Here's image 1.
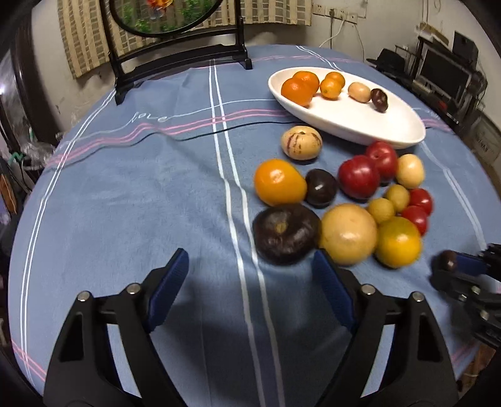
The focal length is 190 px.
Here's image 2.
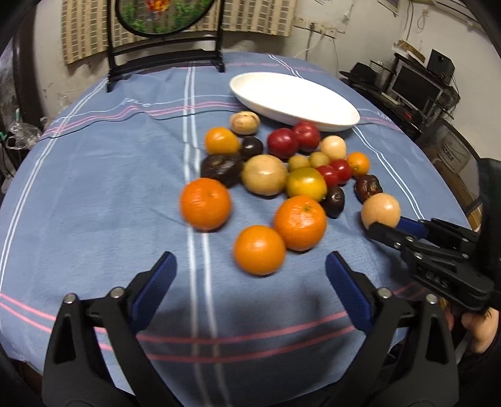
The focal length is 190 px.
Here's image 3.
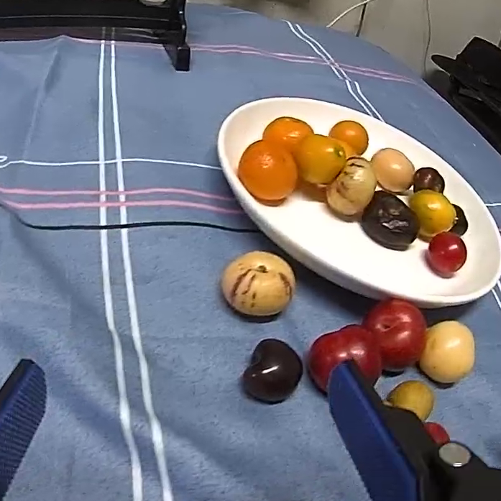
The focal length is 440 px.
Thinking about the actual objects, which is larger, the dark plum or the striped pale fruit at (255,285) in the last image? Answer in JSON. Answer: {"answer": "striped pale fruit"}
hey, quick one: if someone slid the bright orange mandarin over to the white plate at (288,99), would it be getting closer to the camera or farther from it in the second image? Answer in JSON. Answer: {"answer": "farther"}
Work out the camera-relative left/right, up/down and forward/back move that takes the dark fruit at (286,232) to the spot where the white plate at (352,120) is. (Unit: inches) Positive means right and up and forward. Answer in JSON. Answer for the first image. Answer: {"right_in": 4.8, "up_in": 5.1, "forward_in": 4.4}
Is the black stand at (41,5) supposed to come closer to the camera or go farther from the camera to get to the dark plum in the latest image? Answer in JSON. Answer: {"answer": "closer"}
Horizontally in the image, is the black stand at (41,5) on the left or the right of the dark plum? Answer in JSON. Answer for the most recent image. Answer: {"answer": "left"}
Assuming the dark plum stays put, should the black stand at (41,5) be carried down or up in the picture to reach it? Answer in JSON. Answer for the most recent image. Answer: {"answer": "down"}
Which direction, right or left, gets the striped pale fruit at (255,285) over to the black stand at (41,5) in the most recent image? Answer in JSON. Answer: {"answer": "left"}
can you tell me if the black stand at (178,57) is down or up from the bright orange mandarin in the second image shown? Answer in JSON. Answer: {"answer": "up"}
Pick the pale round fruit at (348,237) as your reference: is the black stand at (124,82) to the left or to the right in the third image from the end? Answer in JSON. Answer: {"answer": "left"}
